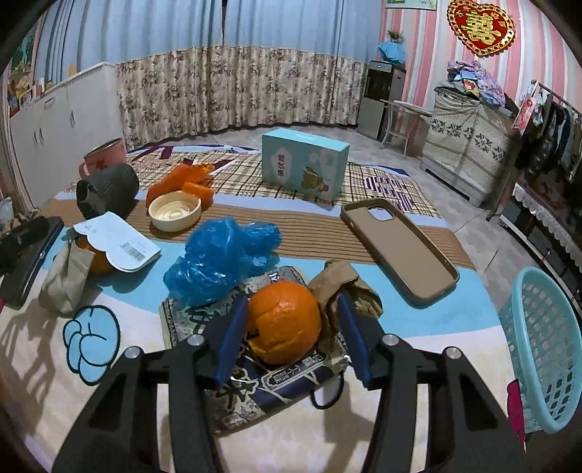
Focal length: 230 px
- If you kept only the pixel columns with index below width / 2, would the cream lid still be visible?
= yes
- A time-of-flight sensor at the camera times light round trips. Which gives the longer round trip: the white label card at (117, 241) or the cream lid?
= the cream lid
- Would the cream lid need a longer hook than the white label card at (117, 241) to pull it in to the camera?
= yes
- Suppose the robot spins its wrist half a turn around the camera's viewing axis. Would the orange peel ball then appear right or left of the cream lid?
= left
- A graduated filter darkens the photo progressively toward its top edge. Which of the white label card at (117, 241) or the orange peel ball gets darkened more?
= the white label card
